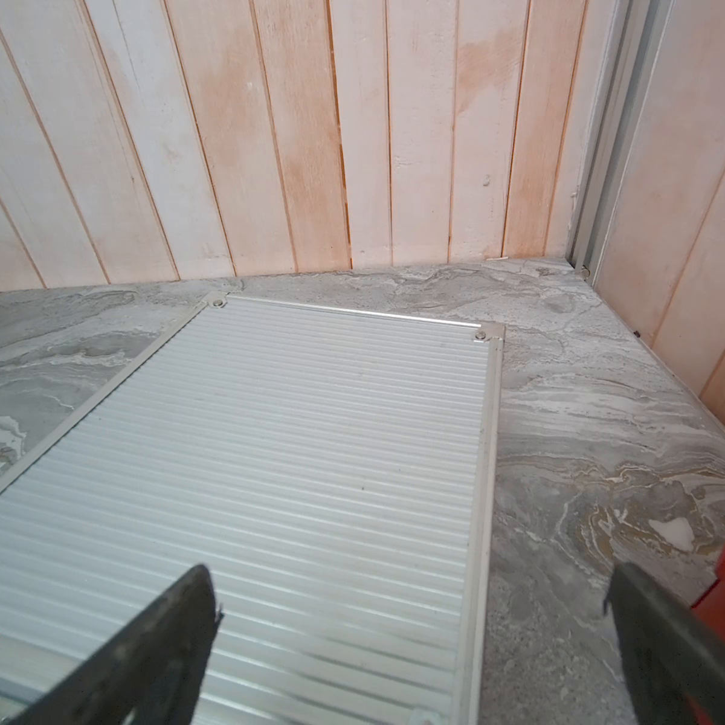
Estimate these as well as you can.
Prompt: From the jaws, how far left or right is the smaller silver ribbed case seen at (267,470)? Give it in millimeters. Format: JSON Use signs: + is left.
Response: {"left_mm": 67}

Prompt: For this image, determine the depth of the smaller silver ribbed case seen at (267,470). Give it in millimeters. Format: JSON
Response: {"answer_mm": 178}

